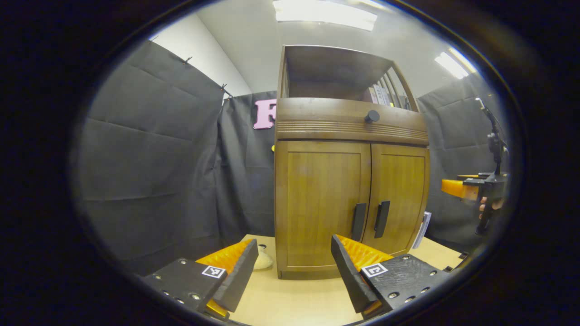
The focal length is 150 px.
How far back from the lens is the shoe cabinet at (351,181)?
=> Approximately 34.1 centimeters
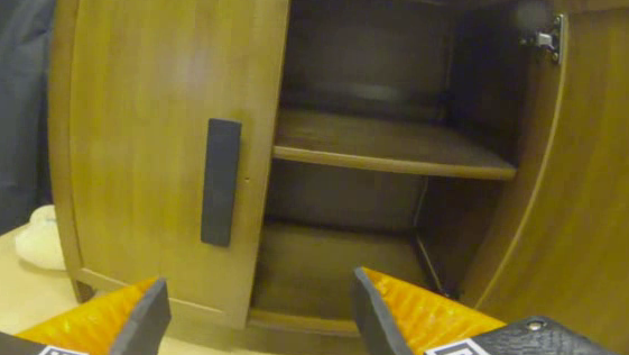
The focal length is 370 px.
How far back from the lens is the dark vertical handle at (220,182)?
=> Approximately 30.2 centimeters
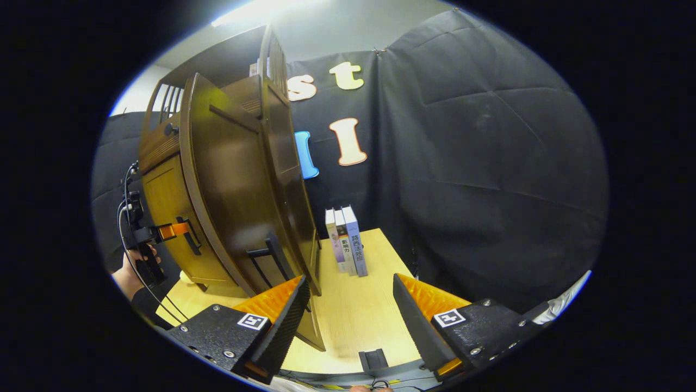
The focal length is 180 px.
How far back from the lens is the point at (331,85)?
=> Approximately 20.6 centimeters
